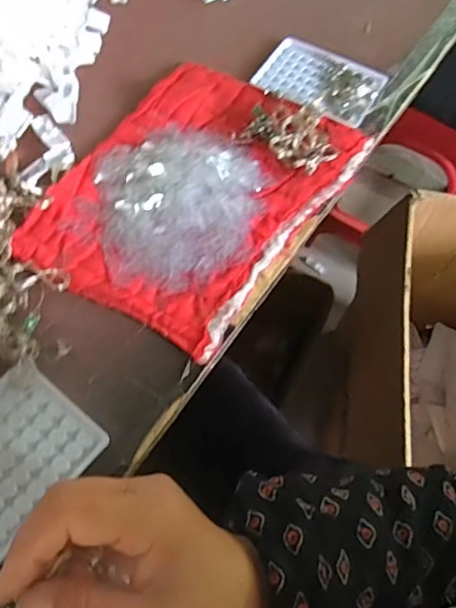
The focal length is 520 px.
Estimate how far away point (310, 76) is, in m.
0.579
